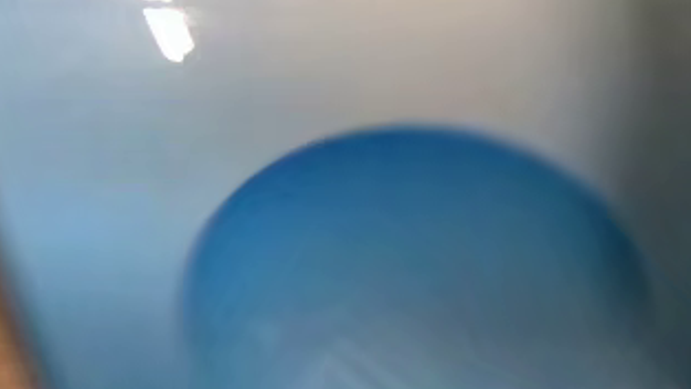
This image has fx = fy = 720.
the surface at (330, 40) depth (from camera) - 282 mm
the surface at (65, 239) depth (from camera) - 280 mm
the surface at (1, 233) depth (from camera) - 280 mm
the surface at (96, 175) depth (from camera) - 276 mm
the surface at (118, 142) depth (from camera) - 275 mm
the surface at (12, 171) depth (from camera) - 269 mm
